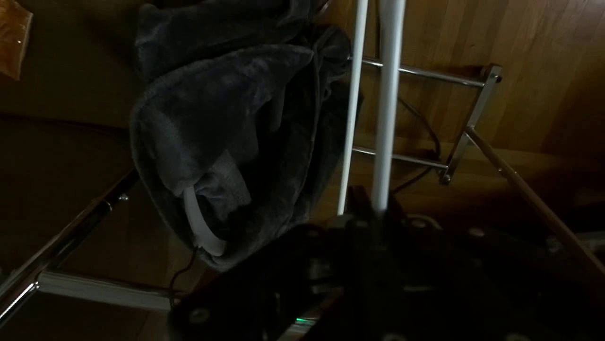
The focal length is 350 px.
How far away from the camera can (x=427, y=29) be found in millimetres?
980

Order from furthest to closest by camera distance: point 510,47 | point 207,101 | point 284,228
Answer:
point 510,47 → point 284,228 → point 207,101

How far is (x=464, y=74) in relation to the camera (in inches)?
40.68

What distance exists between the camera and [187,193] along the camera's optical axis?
1.242 ft

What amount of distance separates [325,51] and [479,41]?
18.60 inches

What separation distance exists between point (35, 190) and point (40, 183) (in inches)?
1.08

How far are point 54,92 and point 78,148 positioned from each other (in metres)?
0.113

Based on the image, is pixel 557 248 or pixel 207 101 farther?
pixel 557 248

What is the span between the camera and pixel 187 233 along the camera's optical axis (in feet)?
1.453

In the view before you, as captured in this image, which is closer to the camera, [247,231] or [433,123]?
[247,231]

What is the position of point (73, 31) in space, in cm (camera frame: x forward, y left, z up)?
(58.3, 38.8, 23.6)

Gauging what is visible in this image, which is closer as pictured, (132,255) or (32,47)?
(32,47)

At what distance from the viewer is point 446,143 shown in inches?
44.77

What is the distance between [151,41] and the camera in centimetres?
35.2

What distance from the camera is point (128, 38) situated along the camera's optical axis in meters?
0.593

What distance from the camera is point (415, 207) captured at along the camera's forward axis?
49.18 inches

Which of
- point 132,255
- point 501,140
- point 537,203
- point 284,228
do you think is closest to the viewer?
point 284,228

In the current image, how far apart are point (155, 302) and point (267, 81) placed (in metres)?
0.330

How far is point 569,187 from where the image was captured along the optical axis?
3.900 ft

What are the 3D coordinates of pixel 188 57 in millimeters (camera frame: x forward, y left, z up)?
(406, 136, 134)

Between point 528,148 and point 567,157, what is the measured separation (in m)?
0.135

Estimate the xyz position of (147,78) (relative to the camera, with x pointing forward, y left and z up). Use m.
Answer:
(0.356, 0.161, 0.096)

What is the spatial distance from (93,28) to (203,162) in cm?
39.6
